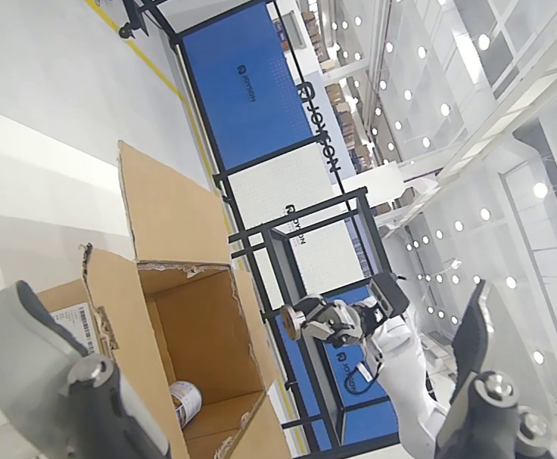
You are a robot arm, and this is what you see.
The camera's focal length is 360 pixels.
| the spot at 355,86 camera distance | 582 centimeters. |
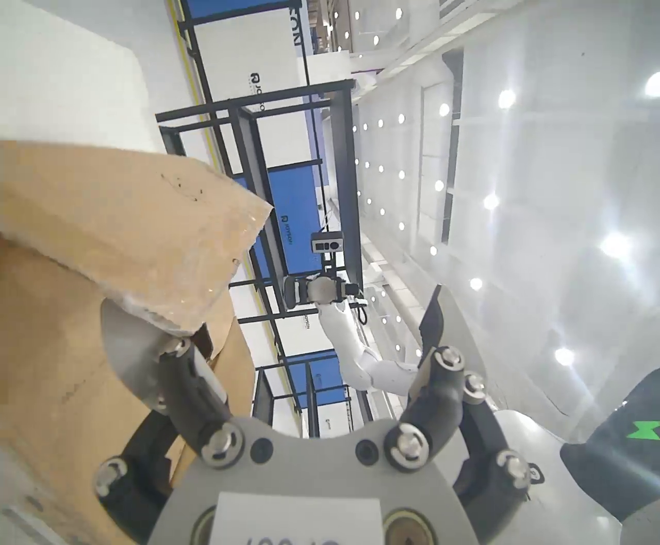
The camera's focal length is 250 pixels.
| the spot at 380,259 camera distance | 657 centimeters. |
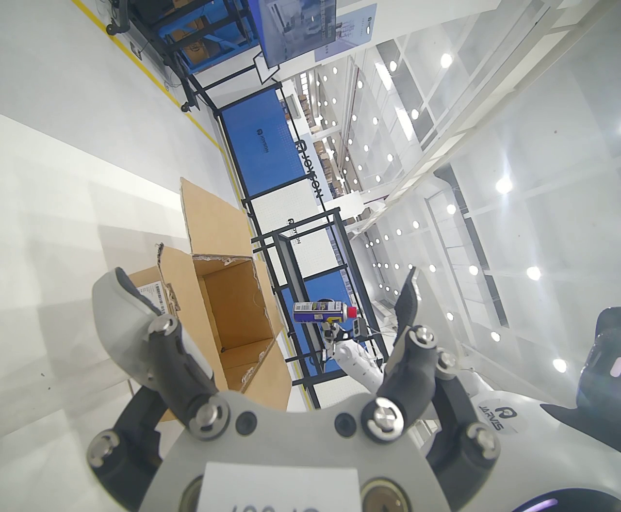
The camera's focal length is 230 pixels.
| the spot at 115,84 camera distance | 151 centimeters. |
